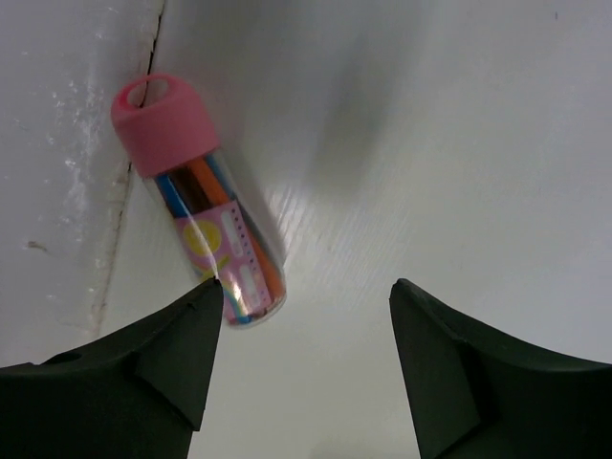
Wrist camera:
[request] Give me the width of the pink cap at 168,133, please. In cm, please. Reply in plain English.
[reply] The pink cap at 168,133: about 3.9 centimetres.
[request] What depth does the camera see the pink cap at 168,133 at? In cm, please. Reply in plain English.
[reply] Depth: 16.2 centimetres.
